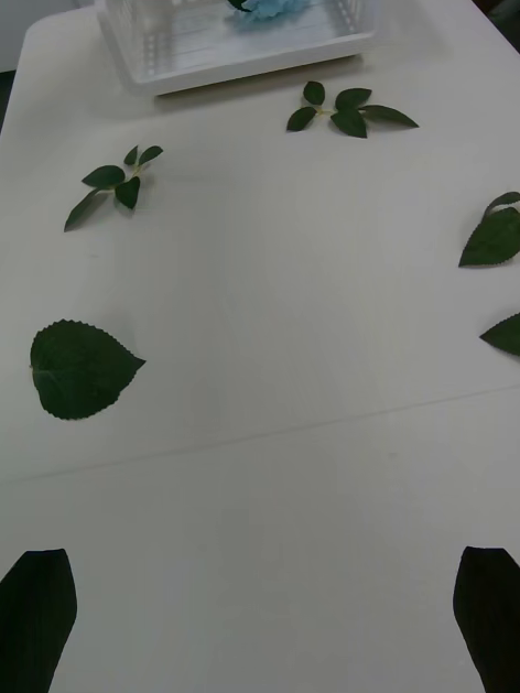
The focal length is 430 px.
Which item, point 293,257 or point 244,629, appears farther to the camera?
point 293,257

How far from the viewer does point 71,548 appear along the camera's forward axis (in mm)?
328

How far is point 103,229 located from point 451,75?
0.489 metres

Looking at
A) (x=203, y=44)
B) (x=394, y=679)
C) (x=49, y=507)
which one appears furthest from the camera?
(x=203, y=44)

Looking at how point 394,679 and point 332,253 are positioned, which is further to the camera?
point 332,253

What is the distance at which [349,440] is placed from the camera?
0.345 metres

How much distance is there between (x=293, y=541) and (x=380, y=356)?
0.168 m

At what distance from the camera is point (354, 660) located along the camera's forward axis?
27.4 centimetres

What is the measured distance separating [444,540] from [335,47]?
0.596m

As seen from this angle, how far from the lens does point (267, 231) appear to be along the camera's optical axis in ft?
1.529

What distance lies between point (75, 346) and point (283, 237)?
0.769 feet

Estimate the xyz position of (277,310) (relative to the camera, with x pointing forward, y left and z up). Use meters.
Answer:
(0.414, -0.016, 0.035)

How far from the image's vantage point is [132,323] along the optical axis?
42.7 centimetres

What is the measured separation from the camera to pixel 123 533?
329mm

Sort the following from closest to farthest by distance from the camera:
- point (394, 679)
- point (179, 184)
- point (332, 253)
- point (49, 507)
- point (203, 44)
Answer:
point (394, 679), point (49, 507), point (332, 253), point (179, 184), point (203, 44)

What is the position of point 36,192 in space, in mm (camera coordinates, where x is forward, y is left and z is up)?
(549, 287, 199)

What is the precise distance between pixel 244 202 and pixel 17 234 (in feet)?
0.908

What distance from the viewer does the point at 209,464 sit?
1.141 feet

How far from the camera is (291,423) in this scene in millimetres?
357

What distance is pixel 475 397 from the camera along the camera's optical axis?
0.349 metres

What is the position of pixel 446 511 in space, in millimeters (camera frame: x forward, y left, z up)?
(311, -134, -119)

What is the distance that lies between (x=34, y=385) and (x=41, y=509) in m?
0.117

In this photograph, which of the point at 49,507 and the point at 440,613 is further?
the point at 49,507
